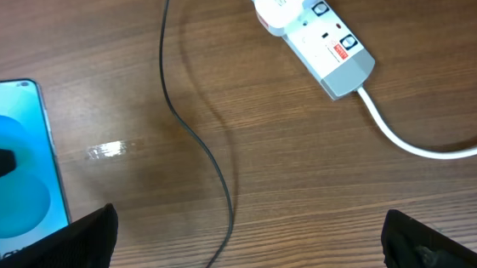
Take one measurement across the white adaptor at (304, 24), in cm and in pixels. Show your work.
Real size ≈ 6.7 cm
Opposite edges: (285, 40), (328, 6)
Apparent size = √((328 − 285)² + (40 − 6)²) = 55 px
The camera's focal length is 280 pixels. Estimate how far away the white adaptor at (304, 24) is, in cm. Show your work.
Depth = focal length × real size ÷ apparent size = 280 × 6.7 ÷ 55 = 34.1 cm
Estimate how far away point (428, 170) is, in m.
0.328
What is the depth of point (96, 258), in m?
0.084
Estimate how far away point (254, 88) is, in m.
0.360
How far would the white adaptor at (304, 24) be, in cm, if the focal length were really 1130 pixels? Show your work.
Depth = focal length × real size ÷ apparent size = 1130 × 6.7 ÷ 55 = 137.7 cm
